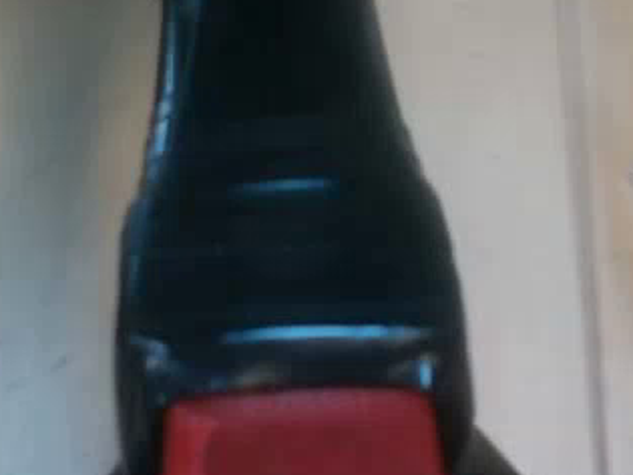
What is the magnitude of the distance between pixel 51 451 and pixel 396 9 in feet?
0.488

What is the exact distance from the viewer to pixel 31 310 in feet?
0.937

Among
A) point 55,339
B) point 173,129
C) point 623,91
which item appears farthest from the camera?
point 623,91

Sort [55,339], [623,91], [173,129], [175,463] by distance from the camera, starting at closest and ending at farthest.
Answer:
[175,463] < [173,129] < [55,339] < [623,91]

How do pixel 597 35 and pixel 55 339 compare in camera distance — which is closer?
pixel 55 339

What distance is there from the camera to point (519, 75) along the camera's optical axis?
325 mm

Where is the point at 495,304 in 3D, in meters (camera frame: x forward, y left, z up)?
(0.297, -0.043, -0.016)

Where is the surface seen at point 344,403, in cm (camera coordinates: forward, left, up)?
(9.3, -0.2, -1.3)

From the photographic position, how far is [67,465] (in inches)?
10.67

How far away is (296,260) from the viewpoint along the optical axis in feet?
0.331

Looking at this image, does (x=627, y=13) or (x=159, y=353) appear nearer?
(x=159, y=353)

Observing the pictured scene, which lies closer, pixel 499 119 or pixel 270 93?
pixel 270 93

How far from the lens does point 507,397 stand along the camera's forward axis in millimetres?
288

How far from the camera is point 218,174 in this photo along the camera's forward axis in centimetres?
10.8

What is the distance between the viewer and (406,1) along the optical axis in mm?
333

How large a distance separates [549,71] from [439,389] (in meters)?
0.242

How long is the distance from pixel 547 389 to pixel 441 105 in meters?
0.079

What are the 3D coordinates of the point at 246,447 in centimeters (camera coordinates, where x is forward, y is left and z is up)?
(9.0, 0.5, -1.6)

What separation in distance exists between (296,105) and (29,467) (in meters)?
0.181

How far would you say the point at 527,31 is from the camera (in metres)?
0.331

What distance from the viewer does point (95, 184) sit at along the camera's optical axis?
0.988ft

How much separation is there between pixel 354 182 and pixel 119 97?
215 millimetres

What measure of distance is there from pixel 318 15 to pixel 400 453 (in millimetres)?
49
